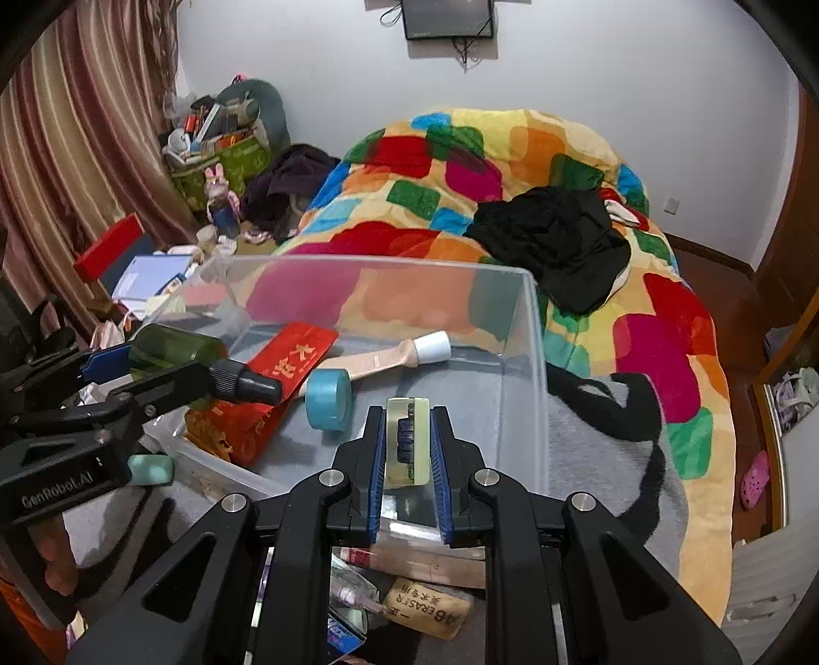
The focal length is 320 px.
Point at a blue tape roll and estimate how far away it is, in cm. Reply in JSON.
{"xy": [330, 398], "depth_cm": 17.0}
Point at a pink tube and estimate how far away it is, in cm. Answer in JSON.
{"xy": [389, 357], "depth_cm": 21.8}
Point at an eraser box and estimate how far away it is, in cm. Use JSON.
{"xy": [428, 608], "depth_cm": 10.9}
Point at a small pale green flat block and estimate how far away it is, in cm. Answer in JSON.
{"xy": [407, 439], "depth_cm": 11.7}
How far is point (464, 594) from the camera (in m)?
0.12
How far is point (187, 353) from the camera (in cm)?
13.2
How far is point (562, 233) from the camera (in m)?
0.49
